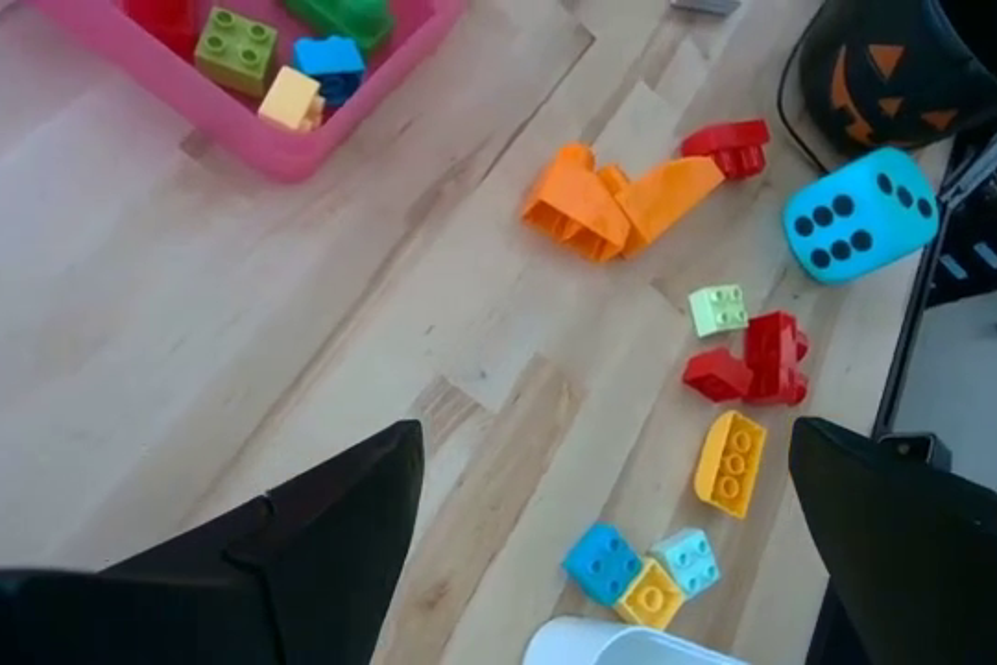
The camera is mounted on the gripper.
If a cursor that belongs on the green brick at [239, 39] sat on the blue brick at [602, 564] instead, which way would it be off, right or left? right
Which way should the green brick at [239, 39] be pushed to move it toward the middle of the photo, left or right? right
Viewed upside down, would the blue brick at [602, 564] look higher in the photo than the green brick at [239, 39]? yes
